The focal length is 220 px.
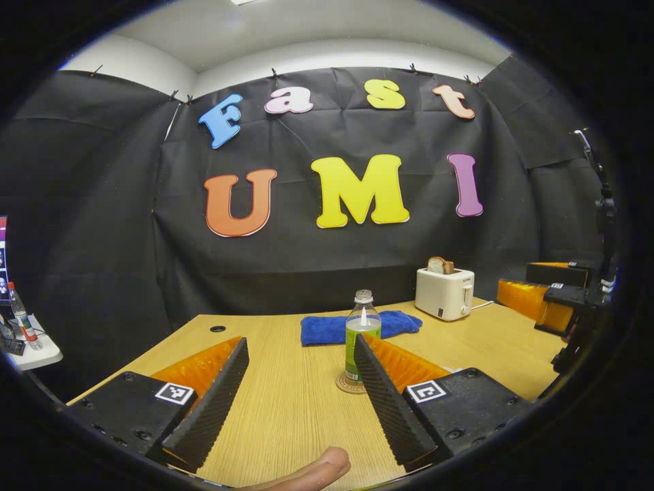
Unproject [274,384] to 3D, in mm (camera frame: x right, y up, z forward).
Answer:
(-84, -279, 297)

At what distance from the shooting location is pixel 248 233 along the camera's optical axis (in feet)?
2.244

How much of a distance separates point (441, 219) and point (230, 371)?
2.664ft

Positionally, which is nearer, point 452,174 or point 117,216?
point 117,216

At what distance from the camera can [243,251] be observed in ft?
2.229

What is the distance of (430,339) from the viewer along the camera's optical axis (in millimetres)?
440

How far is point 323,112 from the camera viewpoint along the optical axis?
2.354ft

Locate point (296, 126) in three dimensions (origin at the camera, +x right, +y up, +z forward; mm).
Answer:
(-102, 523, 711)

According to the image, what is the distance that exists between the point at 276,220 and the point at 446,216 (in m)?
0.621

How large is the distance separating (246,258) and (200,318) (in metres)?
0.290

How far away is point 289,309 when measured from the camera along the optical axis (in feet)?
2.288

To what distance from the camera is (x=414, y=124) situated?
734mm

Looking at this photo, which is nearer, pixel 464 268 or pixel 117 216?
pixel 117 216

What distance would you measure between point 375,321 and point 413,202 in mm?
572

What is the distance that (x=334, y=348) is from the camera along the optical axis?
445 mm

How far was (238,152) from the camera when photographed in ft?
2.354

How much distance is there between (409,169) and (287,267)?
1.967 feet

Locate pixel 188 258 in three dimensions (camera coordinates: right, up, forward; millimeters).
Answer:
(-501, -54, 666)

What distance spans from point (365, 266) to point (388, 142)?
1.792ft

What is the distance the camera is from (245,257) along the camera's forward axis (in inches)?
26.72
